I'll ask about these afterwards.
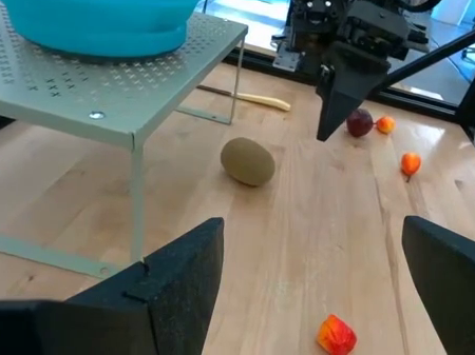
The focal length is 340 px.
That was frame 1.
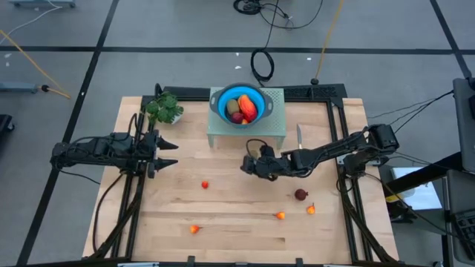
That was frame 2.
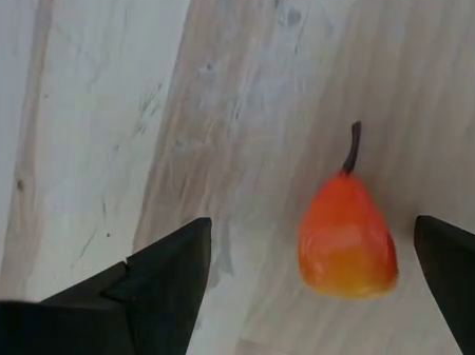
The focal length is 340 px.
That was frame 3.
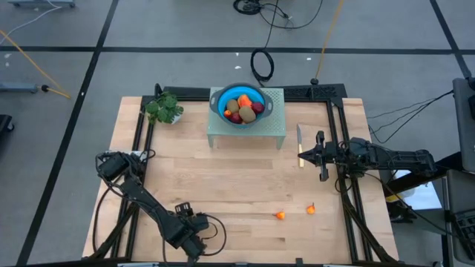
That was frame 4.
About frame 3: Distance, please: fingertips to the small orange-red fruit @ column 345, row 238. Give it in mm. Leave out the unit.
22
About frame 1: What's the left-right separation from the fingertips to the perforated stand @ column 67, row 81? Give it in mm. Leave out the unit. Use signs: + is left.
162
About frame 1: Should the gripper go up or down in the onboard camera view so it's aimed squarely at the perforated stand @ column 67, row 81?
up
